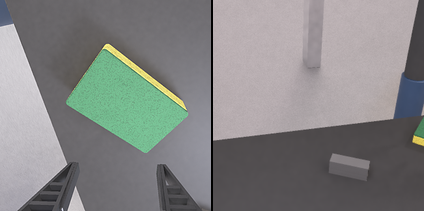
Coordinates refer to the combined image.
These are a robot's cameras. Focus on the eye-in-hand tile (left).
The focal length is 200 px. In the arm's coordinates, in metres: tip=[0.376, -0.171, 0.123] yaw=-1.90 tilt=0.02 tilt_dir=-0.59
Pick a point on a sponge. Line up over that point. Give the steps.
Sponge: at (126, 100)
Where the gripper would land: (124, 105)
Offset right in the picture ~ 0.002 m
Offset up in the picture ~ 0.006 m
Picture right, in the arm's axes = (cos(yaw), sin(yaw)) = (cos(-1.90), sin(-1.90)) = (-0.323, -0.946)
Picture up, in the arm's axes = (-sin(yaw), cos(yaw)) = (0.946, -0.323)
Move = offset right * picture right + offset up * picture up = 0.002 * (-0.323, -0.946) + 0.006 * (0.946, -0.323) = (0.005, -0.004) m
New position = tip + move = (0.376, -0.171) + (0.005, -0.004) = (0.381, -0.175) m
Length of the move = sqrt(0.005**2 + (-0.004)**2) = 0.006 m
Lined up before moving (within 0.02 m)? 0.006 < 0.02, so yes
